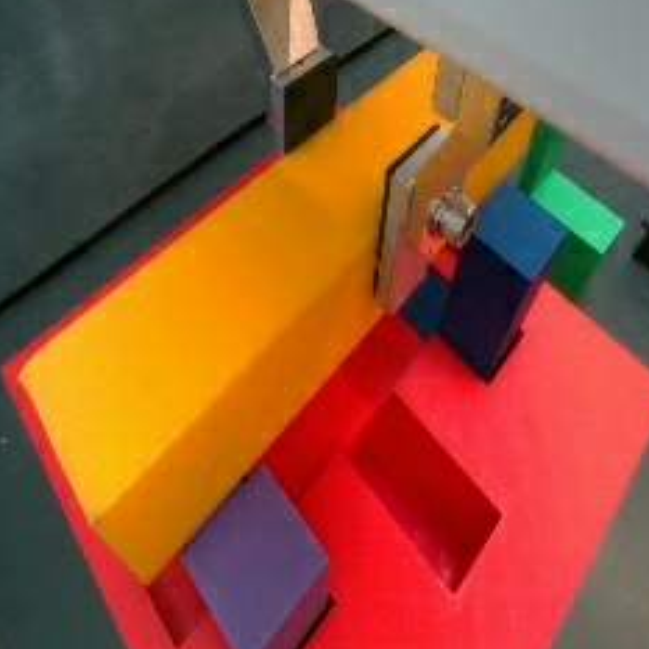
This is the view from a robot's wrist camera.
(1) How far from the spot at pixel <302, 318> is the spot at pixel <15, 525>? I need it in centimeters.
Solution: 21
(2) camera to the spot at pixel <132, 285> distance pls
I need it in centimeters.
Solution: 11
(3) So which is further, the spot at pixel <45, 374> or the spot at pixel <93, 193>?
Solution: spot at pixel <93, 193>
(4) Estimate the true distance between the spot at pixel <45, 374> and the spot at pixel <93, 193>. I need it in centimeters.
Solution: 25
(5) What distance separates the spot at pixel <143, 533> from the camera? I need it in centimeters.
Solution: 10
